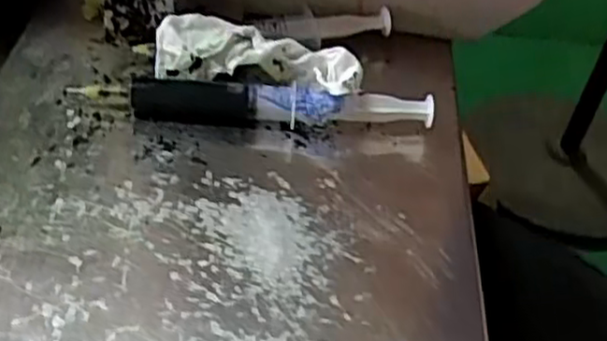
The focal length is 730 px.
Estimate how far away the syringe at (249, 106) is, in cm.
35.6
